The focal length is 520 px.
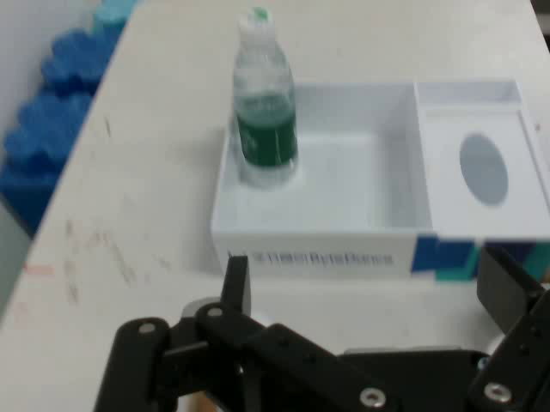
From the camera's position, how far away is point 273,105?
480 mm

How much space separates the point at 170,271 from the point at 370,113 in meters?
0.282

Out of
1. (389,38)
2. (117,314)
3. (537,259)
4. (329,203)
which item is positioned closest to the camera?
(537,259)

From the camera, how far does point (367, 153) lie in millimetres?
599

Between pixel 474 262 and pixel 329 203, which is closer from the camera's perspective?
pixel 474 262

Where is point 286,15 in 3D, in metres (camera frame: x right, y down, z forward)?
(0.016, -0.283, 0.780)

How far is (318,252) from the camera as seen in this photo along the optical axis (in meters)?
0.471

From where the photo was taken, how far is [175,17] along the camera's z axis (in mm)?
796

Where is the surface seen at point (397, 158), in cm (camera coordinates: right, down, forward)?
(13.8, -5.3, 59.0)

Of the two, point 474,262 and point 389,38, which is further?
point 389,38

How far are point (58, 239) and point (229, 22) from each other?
41.1 centimetres

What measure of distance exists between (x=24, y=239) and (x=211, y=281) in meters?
0.450

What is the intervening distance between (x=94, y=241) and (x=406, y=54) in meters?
0.468

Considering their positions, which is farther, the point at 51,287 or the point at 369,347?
the point at 51,287

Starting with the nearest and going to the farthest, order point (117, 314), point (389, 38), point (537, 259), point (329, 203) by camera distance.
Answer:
point (537, 259) → point (117, 314) → point (329, 203) → point (389, 38)

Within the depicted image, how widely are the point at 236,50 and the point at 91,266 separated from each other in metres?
0.371

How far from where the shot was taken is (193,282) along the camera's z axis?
0.518 metres

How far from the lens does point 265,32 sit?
1.430 feet

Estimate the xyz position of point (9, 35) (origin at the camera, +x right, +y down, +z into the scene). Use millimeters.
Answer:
(-384, -246, 757)

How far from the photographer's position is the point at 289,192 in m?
0.569

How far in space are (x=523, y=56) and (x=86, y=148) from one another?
1.889ft

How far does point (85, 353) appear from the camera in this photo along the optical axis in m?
0.484

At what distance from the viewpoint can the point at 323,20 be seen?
2.514ft
